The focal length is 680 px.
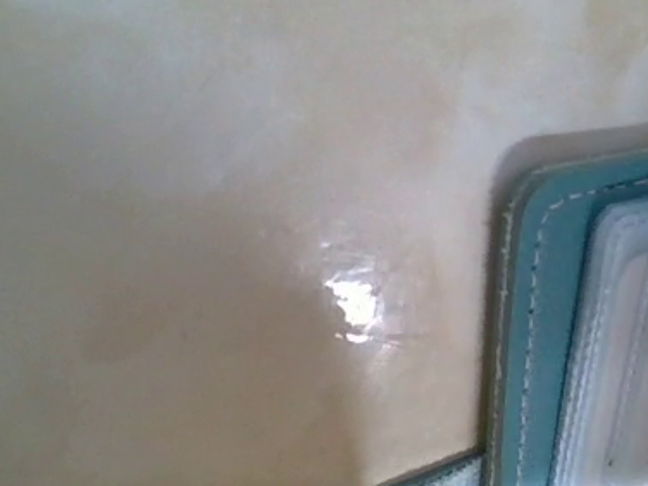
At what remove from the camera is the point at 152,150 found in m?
0.063

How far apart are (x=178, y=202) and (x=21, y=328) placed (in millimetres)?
19

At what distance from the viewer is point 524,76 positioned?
7.4cm

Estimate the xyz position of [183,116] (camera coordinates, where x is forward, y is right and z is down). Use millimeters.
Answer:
(63, -12, -11)

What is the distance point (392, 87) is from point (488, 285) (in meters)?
0.029

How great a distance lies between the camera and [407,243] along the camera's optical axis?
0.077 meters

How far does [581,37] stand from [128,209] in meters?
0.052

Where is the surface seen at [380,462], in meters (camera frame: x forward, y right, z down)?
(0.088, 0.007, 0.029)

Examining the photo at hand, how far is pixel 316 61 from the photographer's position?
6.5cm

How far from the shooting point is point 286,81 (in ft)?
0.213

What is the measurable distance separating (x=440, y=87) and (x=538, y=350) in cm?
3.5

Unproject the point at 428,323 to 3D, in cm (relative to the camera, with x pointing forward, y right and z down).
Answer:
(8.2, 1.3, 1.0)

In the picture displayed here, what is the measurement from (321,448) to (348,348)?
0.014 meters

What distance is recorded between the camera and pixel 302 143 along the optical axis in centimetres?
6.8

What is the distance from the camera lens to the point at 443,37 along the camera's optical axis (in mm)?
69

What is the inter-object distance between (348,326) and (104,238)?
2.9cm

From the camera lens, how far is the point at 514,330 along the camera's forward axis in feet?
0.268

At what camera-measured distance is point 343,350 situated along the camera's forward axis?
79 millimetres
